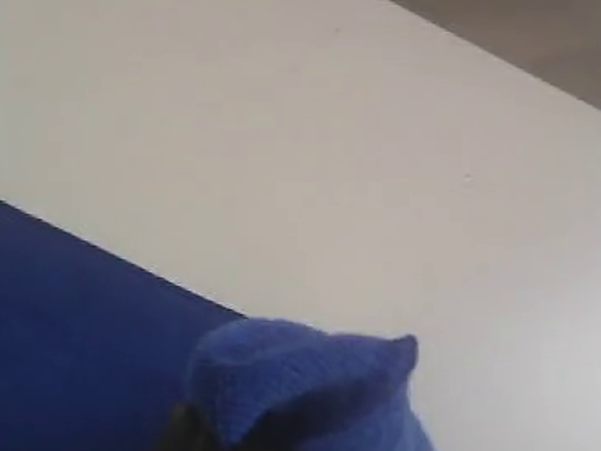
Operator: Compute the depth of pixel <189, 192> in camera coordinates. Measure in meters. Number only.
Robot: 0.453
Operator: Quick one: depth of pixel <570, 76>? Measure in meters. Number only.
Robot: 0.560
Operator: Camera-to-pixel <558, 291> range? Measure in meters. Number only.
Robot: 0.497
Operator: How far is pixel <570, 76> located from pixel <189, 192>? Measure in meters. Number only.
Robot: 0.269
